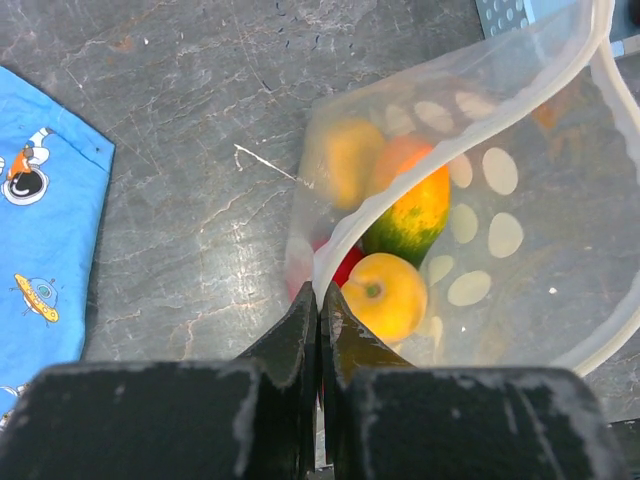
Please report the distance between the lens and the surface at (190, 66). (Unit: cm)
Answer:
Approximately 35.5 cm.
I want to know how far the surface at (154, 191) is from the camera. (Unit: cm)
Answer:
36.4 cm, roughly.
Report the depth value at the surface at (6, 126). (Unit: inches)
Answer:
Around 13.7 in.
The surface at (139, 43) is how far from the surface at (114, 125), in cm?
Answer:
It's about 7.8 cm.
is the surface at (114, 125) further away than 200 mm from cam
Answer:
yes
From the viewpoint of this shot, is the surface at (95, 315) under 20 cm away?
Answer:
no
